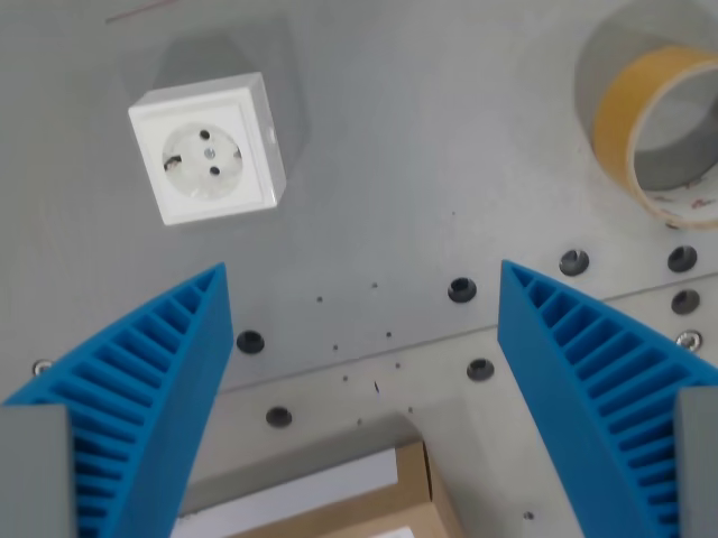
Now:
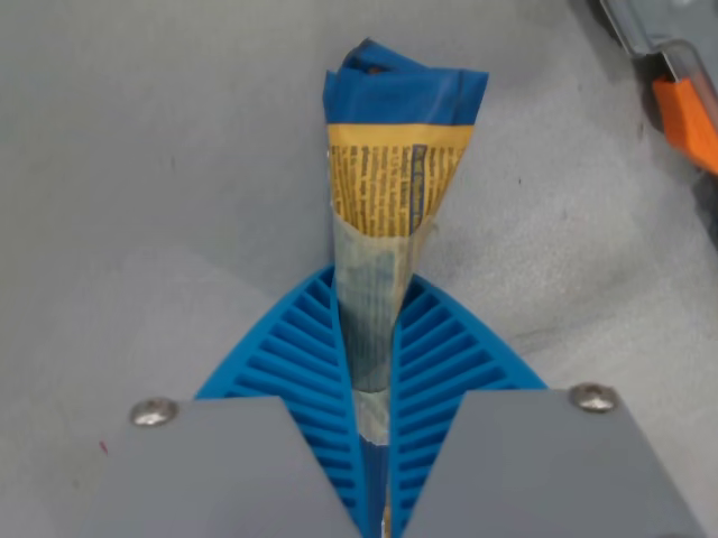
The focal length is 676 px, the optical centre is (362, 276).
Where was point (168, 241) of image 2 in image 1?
out of view
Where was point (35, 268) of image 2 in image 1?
out of view
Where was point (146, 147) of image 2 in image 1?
out of view
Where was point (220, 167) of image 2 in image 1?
out of view
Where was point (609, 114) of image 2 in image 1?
out of view
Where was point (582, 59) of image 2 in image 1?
out of view
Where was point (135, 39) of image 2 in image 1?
out of view
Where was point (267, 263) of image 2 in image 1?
out of view
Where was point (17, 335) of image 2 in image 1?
out of view
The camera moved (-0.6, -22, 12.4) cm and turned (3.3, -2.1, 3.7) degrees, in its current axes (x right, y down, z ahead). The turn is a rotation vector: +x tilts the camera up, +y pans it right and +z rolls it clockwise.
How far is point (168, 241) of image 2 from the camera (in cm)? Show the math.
Same point in image 1: out of view, so can't triangulate
Depth by eye ~ 19.7 cm
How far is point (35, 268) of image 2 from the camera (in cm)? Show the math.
Same point in image 1: out of view, so can't triangulate
Depth by eye ~ 20.0 cm
